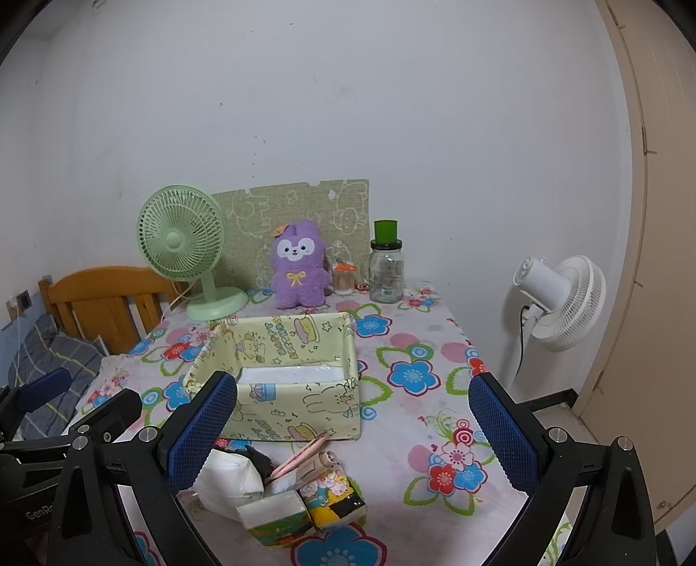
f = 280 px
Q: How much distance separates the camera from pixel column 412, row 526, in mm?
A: 184 millimetres.
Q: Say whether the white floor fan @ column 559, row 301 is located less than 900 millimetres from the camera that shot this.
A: Yes.
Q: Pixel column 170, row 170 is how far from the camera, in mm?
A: 644 millimetres.
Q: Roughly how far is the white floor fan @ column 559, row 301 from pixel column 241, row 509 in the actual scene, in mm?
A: 790 millimetres.
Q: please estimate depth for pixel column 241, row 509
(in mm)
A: 152 millimetres.
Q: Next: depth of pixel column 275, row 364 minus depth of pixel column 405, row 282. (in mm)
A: -348 millimetres.
